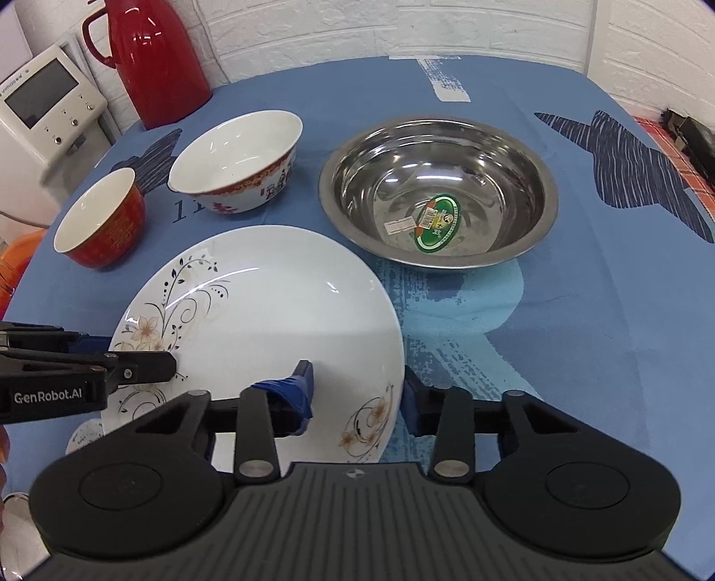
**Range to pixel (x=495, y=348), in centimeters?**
About 17 centimeters

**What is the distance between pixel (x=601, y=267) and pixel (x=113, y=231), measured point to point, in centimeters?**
About 38 centimeters

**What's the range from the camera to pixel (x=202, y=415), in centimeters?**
About 8 centimeters

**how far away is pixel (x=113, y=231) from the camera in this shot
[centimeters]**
About 23 centimeters

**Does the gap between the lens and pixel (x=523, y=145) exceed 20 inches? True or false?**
False

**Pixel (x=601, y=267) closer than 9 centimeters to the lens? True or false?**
False

